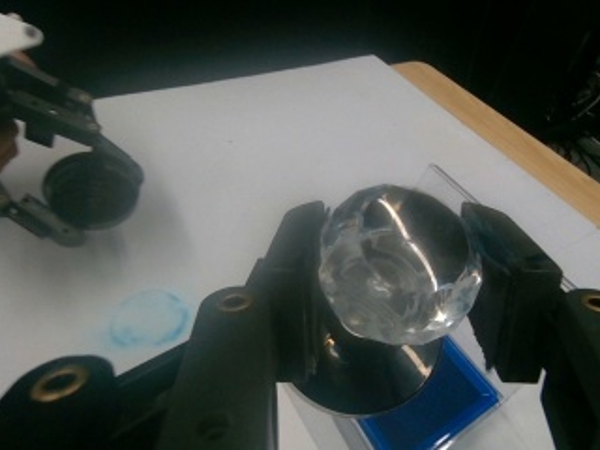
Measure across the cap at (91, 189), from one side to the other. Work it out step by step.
Actual size ≈ 4.4 cm
Edges: (67, 222), (108, 166)
Size in the image = √((108 − 67)² + (222 − 166)²) = 69 px
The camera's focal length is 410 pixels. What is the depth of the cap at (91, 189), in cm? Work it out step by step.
Distance = focal length × actual size / size in the image = 410 × 4.4 / 69 = 26.1 cm
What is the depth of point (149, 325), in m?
0.271
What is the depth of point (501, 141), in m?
0.516
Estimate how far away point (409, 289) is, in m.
0.083
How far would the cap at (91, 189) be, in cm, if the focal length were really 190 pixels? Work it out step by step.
Distance = focal length × actual size / size in the image = 190 × 4.4 / 69 = 12.1 cm
